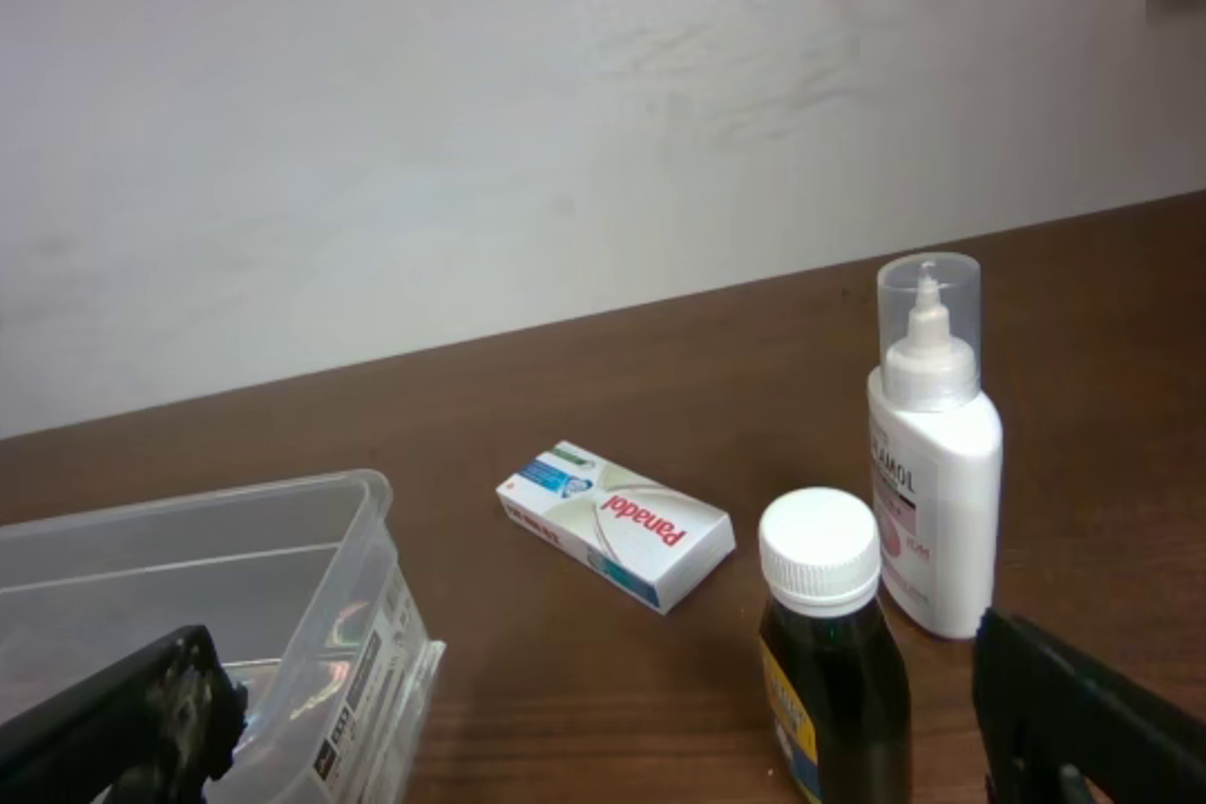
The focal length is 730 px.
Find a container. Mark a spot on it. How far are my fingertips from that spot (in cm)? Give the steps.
Where the fingertips would meet: at (565, 666), depth ≈ 9.5 cm
Container: at (834, 671), depth ≈ 19.3 cm
Ahead = object depth − fingertip depth = 19.3 − 9.5 = 9.8 cm
Right of the fingertips ≈ 7.2 cm
Down from the fingertips ≈ 3.8 cm
Distance = √(ahead² + right² + down²) = √(9.8² + 7.2² + 3.8²) = 12.7 cm
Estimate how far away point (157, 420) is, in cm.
68.4
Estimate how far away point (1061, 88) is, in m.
0.521
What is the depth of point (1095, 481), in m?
0.327
